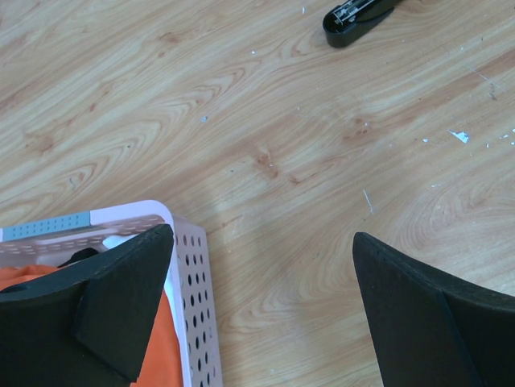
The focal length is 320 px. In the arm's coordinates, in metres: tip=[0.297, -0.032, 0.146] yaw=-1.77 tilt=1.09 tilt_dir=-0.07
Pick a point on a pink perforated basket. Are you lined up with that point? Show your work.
Pink perforated basket: at (49, 241)
Going straight down, the gripper lands at: (298, 247)
Gap right in the image ≈ -0.201 m
Gap up in the image ≈ -0.001 m
Image right, in the arm's axes = (cos(yaw), sin(yaw)) = (cos(-1.77), sin(-1.77)) = (-0.198, -0.980)
Image up, in the arm's axes = (-sin(yaw), cos(yaw)) = (0.980, -0.198)
Move = gap right × image right + gap up × image up = -0.201 × (-0.198, -0.980) + (-0.001) × (0.980, -0.198) = (0.039, 0.197) m
New position = tip + move = (0.297, -0.032) + (0.039, 0.197) = (0.336, 0.165) m
Length of the move = √(0.039² + 0.197²) = 0.201 m
Lined up (within 0.02 m)? 0.201 ≥ 0.02, so no
